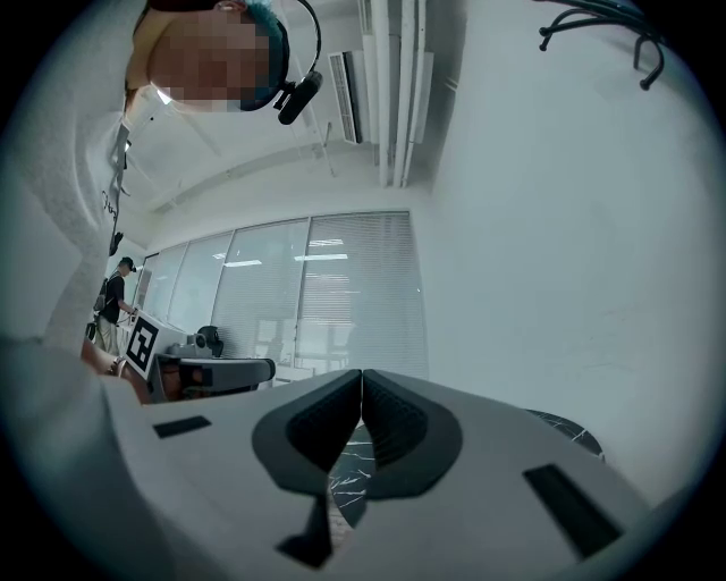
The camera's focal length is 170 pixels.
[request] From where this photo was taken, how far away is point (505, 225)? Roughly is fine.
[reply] Roughly 27 inches.
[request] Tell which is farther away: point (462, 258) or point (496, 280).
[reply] Point (462, 258).
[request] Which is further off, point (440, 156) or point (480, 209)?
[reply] Point (440, 156).
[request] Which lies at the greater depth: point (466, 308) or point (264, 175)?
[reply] Point (264, 175).
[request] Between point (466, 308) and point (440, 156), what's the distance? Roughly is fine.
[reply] Roughly 58 inches.
